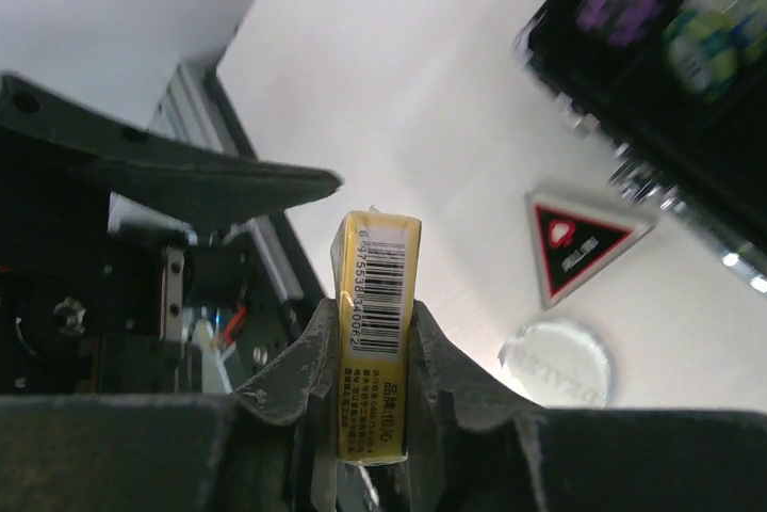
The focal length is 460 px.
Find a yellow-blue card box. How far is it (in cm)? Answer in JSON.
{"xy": [375, 321], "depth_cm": 11.9}
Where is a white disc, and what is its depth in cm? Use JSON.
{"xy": [557, 364], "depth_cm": 25.9}
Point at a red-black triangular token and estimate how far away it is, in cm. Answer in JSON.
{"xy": [578, 240], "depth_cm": 25.2}
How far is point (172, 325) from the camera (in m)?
0.203
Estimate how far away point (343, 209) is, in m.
0.377
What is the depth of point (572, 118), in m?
0.229
